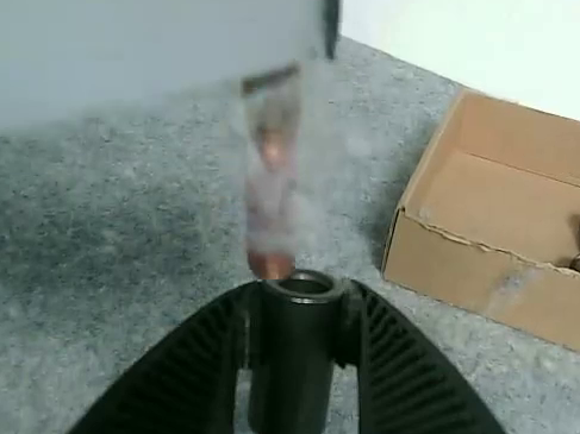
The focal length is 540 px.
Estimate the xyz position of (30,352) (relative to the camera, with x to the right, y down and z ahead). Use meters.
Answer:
(-0.112, 0.059, 0.246)

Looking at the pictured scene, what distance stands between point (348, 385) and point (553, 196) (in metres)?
0.21

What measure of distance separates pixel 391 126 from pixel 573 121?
13.0 centimetres

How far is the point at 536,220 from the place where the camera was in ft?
1.09

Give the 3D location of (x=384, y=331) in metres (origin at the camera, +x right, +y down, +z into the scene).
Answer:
(0.019, 0.023, 0.110)

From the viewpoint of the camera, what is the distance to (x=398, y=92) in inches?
18.03

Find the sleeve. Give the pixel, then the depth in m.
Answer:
[291,373], 0.116 m

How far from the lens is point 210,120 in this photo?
1.316 ft

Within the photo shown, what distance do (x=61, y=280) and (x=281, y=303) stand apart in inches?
7.88

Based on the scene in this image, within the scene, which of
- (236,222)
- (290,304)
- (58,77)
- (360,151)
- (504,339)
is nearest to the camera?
(58,77)

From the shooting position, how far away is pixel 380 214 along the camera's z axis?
0.33 m

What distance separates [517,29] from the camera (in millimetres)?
429

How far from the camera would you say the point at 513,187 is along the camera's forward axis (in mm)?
357

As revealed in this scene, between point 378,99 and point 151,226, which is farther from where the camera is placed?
point 378,99

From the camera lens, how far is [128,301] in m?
0.27

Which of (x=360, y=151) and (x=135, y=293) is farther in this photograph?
(x=360, y=151)

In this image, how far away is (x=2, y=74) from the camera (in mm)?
42

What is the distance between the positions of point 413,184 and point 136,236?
154 mm
